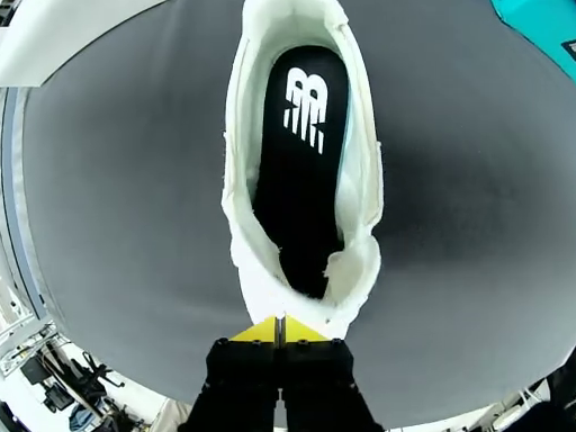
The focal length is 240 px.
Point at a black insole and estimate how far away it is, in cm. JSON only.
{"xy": [307, 87], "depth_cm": 13.9}
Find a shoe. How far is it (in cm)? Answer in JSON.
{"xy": [303, 203], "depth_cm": 17.1}
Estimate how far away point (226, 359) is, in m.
0.071
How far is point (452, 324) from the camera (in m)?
0.216
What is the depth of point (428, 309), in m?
0.215
